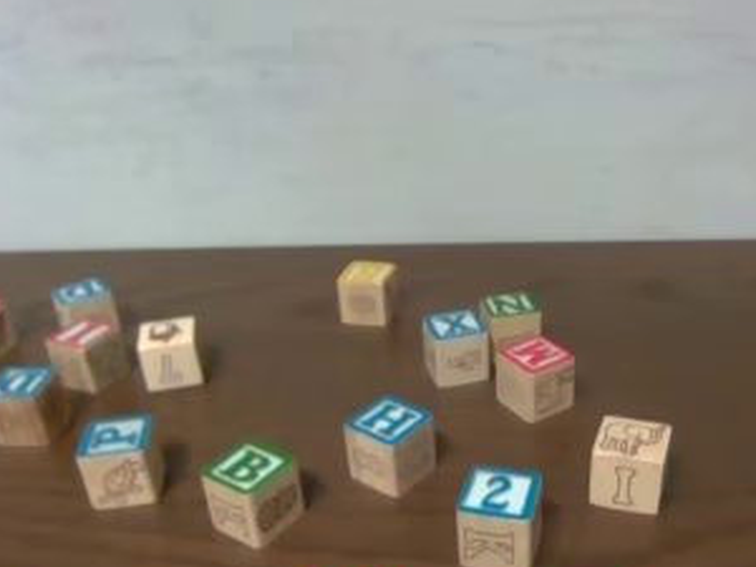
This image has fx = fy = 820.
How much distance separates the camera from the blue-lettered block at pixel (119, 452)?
That's 14.1 inches.
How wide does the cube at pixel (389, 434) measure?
Looks like 1.6 inches.
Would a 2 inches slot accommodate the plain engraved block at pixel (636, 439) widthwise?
Yep
